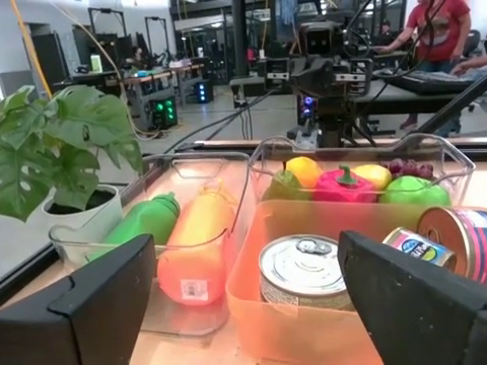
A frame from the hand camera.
how far left or right do the fingers have to go to be in line with the blue pink tuna can near [458, 243]
Round it.
Answer: 0.21 m to the right.
What move do the gripper fingers need, in their own frame, to reach the silver-topped tuna can near [300, 273]? Round it.
Answer: 0.06 m to the right, then 0.11 m down, then 0.14 m forward.
How far ahead along the tool axis is the blue pink tuna can near [458, 243] from the TCP? Round it.
Answer: 0.16 m.
gripper pushed 0.08 m where it points... still short of the translucent orange bin near [282, 330]?
Answer: Yep.
How much do the fingers need to go left or right to get in line with the translucent orange bin near [282, 330]? Round it.
Answer: 0.04 m to the right.
